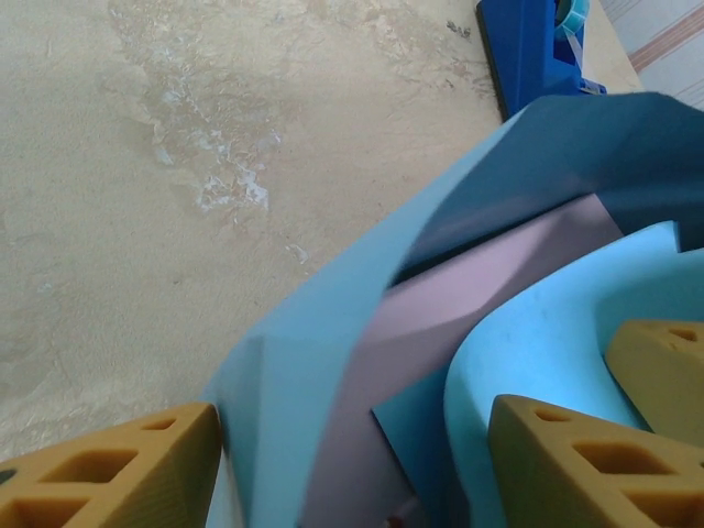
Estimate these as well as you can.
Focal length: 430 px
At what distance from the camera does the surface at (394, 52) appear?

roughly 351mm

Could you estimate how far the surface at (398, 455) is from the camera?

roughly 98mm

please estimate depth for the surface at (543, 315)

roughly 118mm

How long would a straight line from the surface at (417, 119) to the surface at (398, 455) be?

roughly 291mm

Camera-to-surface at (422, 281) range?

roughly 112mm

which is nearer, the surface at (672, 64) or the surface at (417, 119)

the surface at (417, 119)

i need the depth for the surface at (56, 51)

roughly 226mm

